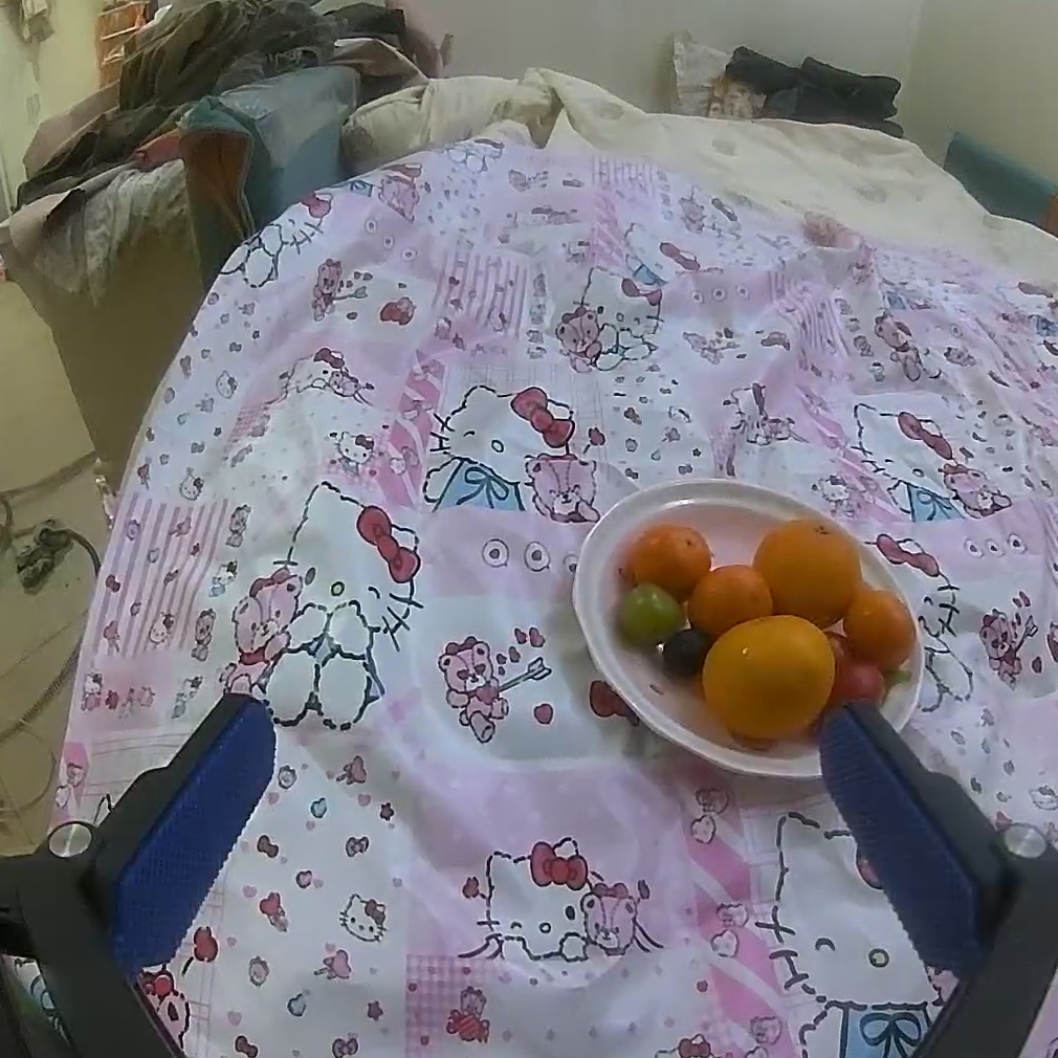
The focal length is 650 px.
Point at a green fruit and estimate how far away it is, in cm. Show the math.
Pixel: (648, 613)
Edges: (621, 634), (673, 597)
Span in the image = sqrt((673 - 621)^2 + (634 - 597)^2) = 64 px
True span ≈ 3.2 cm
Distance = focal length * true span / span in the image = 650 * 3.2 / 64 = 32.5 cm
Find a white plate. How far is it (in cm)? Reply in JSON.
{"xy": [730, 513], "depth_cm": 38.6}
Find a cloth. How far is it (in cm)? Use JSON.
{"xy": [486, 920], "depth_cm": 21.0}
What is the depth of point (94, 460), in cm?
105.2
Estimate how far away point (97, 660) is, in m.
0.288
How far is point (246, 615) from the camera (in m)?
0.286
